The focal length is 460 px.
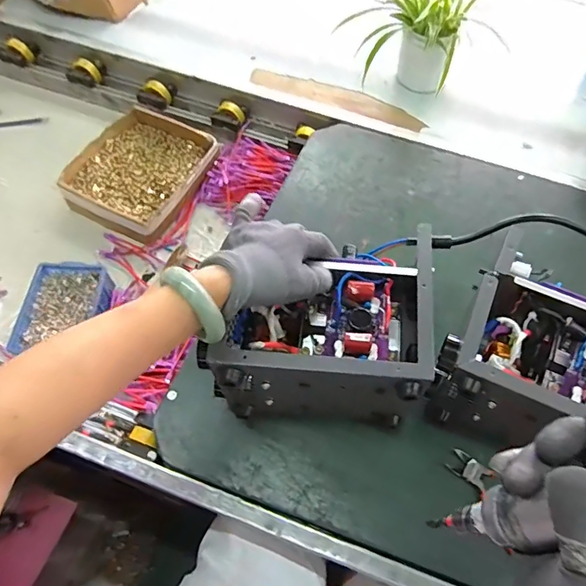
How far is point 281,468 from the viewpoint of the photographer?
1.701 feet

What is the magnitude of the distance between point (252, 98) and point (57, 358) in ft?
2.199

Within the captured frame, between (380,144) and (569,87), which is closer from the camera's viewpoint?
(380,144)

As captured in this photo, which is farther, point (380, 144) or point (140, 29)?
point (140, 29)

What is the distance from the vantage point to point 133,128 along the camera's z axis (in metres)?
0.883

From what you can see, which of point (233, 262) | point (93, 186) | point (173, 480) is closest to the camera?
point (233, 262)

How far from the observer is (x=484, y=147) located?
75.5cm

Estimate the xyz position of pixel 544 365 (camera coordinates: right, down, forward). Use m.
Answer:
(0.245, 0.071, 0.422)

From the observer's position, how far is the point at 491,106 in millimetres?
847

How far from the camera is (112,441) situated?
0.597 meters

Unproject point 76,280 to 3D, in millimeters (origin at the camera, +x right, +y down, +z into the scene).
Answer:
(-316, -14, 732)

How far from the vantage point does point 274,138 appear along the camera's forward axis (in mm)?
861

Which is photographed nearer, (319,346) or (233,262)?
(233,262)

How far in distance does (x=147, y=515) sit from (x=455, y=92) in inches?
47.82

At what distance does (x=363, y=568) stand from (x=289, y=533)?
0.286 feet

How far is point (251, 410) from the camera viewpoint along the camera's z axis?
1.727ft

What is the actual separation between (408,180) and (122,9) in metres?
0.647

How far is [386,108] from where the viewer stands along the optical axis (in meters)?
0.822

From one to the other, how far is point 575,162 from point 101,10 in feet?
2.884

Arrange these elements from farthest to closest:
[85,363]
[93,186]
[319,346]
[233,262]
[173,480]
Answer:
1. [93,186]
2. [173,480]
3. [319,346]
4. [233,262]
5. [85,363]

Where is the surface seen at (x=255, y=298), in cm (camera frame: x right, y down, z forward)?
(-2.9, 0.6, 39.9)

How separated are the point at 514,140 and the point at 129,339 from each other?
27.81 inches

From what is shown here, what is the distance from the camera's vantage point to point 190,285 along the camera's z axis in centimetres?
37.4
